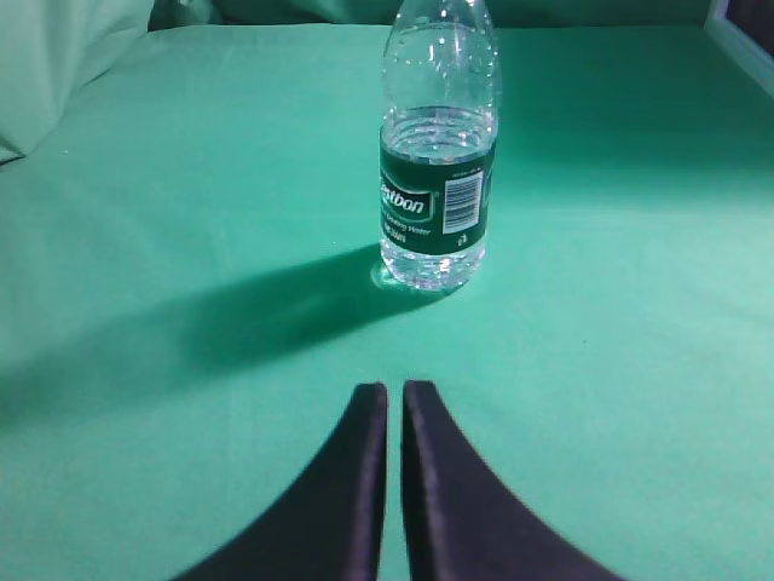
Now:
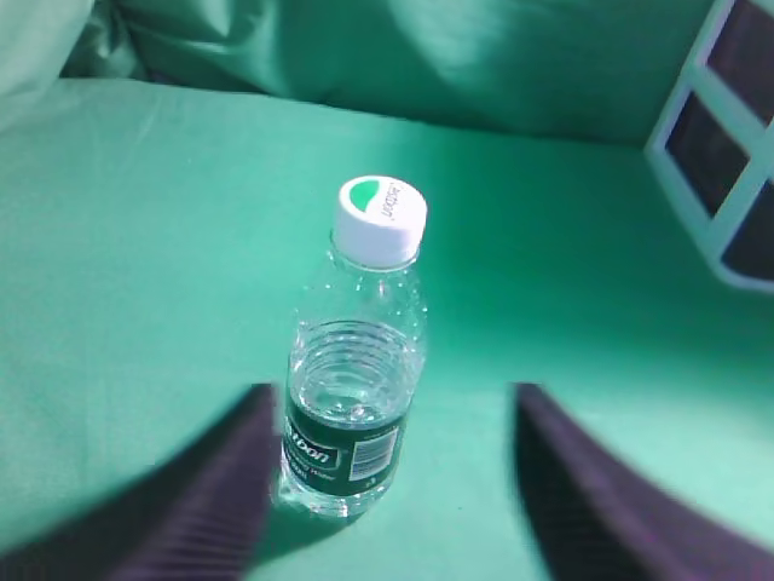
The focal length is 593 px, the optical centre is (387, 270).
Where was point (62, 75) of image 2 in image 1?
[149, 28]
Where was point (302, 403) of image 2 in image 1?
[396, 148]
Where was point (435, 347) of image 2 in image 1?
[511, 183]
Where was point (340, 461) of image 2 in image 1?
[434, 208]
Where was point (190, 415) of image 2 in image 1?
[297, 236]
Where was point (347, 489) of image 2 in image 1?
[442, 247]
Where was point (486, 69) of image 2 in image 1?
out of view
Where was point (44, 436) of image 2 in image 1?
[178, 253]
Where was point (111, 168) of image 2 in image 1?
[203, 85]
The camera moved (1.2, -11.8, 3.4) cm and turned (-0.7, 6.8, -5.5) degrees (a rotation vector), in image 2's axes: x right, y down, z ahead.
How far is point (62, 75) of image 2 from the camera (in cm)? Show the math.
In image 1: (149, 28)
Lens distortion: small
Corrected for the turn = (149, 28) rotated by (0.7, -6.8, 5.5) degrees = (88, -21)
Parallax in y = -21 - 75 = -96 px
Pixels from centre = -21 - 270 = -291 px
Depth = (focal length * move down - pixels from centre * move ahead) / parallax = (593 * (-11.8) - (-291) * 3.4) / (-96) = (-6997.4 - (-989.4)) / (-96) = -6008 / (-96) = 62.6 cm
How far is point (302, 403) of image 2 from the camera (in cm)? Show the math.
In image 1: (396, 148)
Lens distortion: small
Corrected for the turn = (396, 148) rotated by (0.7, -6.8, 5.5) degrees = (338, 138)
Parallax in y = 138 - 403 = -265 px
Pixels from centre = 138 - 270 = -132 px
Depth = (focal length * move down - pixels from centre * move ahead) / parallax = (593 * (-11.8) - (-132) * 3.4) / (-265) = (-6997.4 - (-448.8)) / (-265) = -6548.6 / (-265) = 24.7 cm
